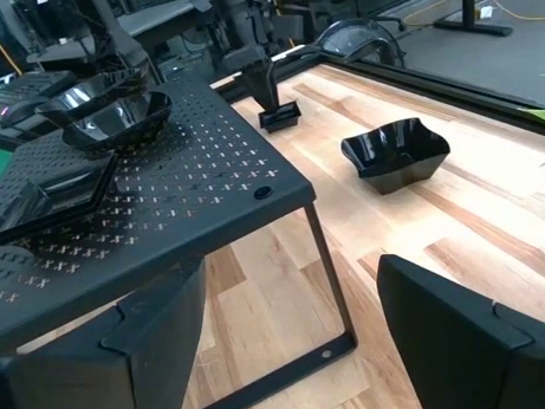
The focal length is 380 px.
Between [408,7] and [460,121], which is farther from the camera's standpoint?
[408,7]

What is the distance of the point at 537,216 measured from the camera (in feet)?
1.01

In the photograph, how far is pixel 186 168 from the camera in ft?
0.79

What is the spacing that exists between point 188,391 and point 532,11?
392.5 cm

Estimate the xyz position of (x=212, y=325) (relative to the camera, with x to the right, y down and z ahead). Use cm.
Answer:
(-5.0, 9.9, 31.4)

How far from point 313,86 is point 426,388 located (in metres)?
0.64

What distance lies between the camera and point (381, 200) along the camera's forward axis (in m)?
0.38

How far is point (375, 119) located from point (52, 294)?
0.44 metres

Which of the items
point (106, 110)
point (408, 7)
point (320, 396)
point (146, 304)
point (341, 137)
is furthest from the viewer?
point (408, 7)

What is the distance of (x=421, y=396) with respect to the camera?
0.282 ft

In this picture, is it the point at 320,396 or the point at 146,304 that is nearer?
the point at 146,304

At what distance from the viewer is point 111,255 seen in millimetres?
186

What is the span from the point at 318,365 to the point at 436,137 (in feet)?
0.80

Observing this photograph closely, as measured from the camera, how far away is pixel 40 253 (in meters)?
0.21

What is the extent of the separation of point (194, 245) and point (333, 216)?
22.3 cm

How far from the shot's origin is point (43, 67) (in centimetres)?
125.0

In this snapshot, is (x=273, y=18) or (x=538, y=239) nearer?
(x=538, y=239)

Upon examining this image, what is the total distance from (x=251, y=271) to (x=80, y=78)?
3.263 ft

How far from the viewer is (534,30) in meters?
2.81

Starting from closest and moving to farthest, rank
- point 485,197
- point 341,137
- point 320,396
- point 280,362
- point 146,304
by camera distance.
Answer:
point 146,304 < point 320,396 < point 280,362 < point 485,197 < point 341,137

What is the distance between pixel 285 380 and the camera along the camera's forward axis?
0.26m

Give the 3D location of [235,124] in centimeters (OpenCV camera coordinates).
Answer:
(-2.6, -5.7, 27.2)

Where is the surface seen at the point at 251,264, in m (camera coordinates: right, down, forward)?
(-0.020, 0.056, 0.359)
